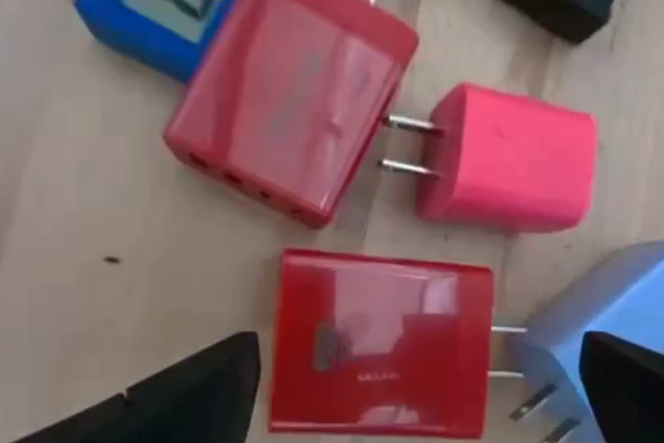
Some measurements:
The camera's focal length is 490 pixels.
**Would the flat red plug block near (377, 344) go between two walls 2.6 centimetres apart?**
nope

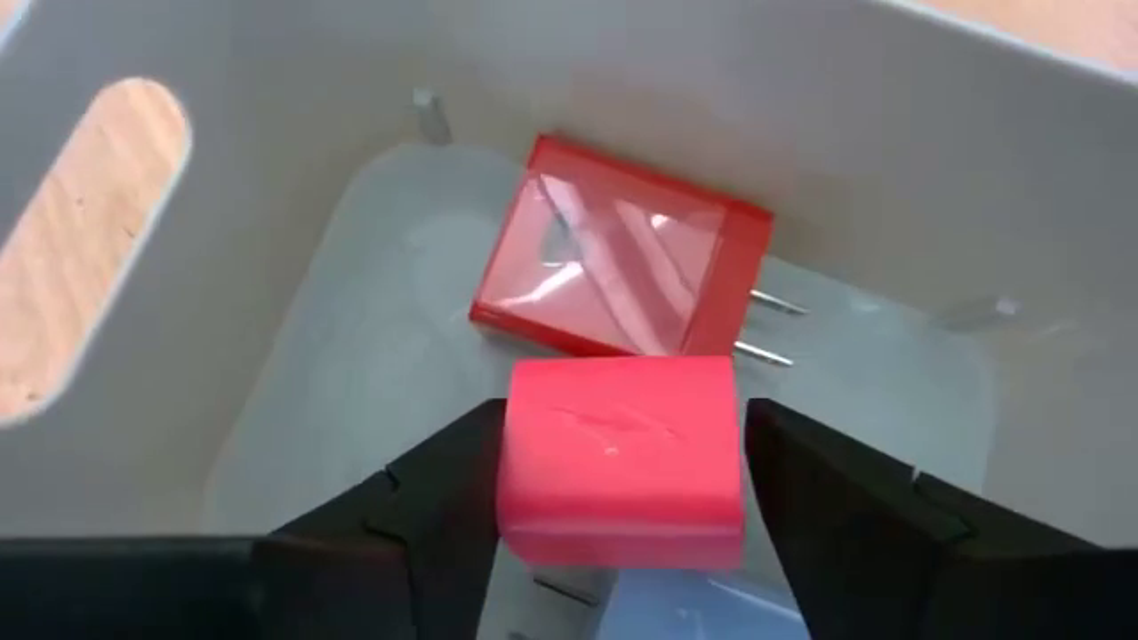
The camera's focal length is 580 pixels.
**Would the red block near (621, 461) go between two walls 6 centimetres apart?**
yep

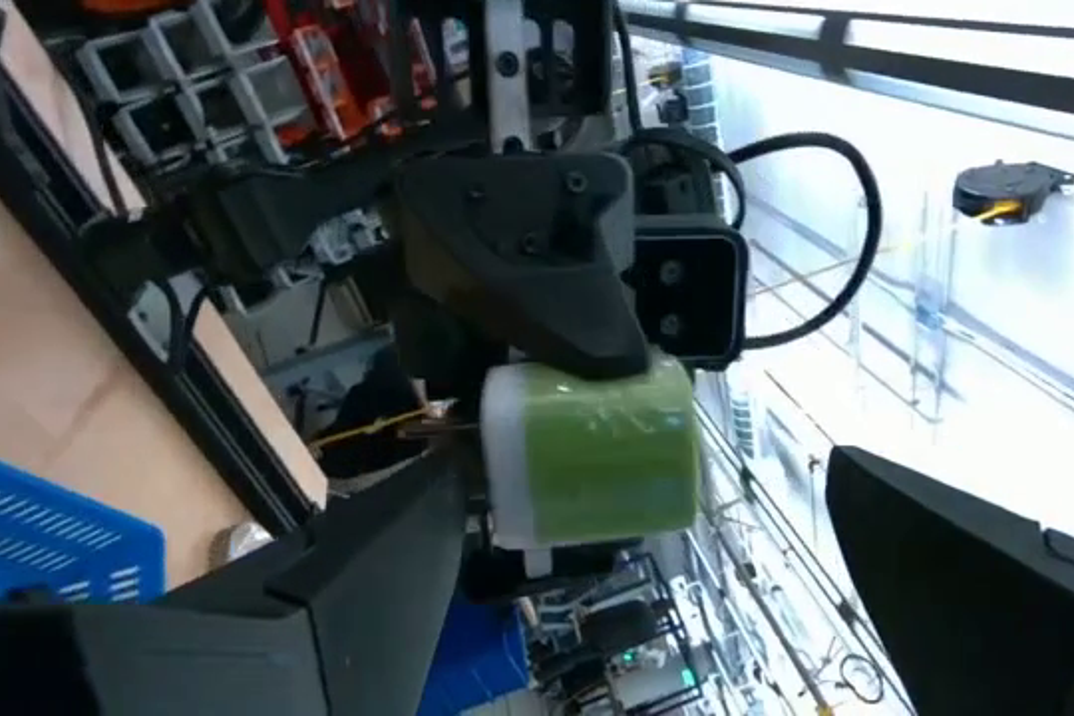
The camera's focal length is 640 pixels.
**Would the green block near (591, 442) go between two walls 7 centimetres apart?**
yep

